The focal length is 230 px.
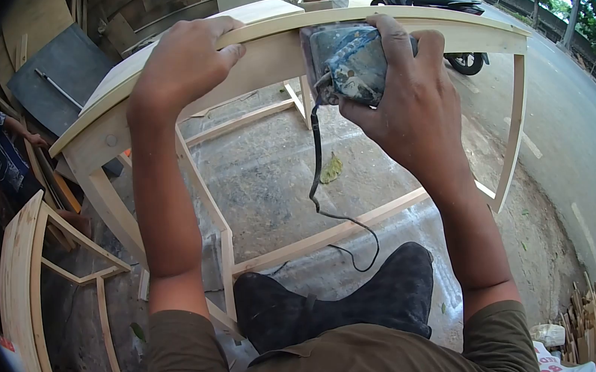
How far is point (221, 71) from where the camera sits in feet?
0.626

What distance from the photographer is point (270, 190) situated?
1.160m

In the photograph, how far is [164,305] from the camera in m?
0.229

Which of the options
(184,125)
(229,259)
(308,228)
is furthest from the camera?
(184,125)

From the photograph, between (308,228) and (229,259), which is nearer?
(229,259)

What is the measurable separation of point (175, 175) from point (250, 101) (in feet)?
5.062

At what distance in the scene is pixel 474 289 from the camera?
9.83 inches

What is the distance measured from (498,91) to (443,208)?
95.90 inches

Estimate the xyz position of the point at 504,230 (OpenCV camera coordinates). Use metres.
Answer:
(1.078, 0.237, 0.826)

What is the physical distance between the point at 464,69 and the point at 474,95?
307 millimetres

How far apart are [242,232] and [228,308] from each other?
1.427ft

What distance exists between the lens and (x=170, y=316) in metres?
0.218

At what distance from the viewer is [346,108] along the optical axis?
0.208 m

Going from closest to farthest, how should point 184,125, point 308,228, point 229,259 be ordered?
point 229,259
point 308,228
point 184,125

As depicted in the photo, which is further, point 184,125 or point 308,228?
point 184,125

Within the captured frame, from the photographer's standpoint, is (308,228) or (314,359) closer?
(314,359)

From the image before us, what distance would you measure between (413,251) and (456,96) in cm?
61.9

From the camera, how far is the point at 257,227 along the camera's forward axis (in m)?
1.059

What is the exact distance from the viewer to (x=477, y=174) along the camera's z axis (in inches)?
40.41

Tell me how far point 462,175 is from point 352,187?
3.064 ft

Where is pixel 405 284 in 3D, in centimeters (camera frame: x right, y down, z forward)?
(30.6, 28.5, 56.6)

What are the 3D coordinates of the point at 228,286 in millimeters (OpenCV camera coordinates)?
(-251, 356, 738)

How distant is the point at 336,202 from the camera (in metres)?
1.068
